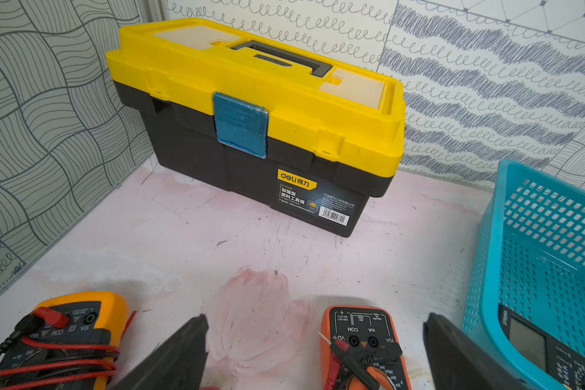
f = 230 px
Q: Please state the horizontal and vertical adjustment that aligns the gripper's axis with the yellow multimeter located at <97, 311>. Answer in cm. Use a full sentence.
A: The in-plane displacement from the gripper axis to the yellow multimeter located at <97, 311> amounts to 18.3 cm left and 7.6 cm down.
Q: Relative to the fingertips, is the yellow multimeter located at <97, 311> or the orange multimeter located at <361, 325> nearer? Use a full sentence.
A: Looking at the yellow multimeter located at <97, 311> and the orange multimeter located at <361, 325>, the one closer to the robot's fingers is the orange multimeter.
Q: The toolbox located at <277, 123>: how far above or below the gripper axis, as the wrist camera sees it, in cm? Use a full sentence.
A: The gripper's vertical error to the toolbox located at <277, 123>, expressed in its own frame, is 4.5 cm up.
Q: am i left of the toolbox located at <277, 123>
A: no
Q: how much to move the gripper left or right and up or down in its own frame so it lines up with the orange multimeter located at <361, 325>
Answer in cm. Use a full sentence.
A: Aligning the claw with the orange multimeter located at <361, 325> in the gripper's own frame takes 4.5 cm right and 12.4 cm down.
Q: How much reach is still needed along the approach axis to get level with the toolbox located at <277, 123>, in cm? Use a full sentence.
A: Only counting the approach direction, the toolbox located at <277, 123> is forward of the fingertip plane by 18.9 cm.
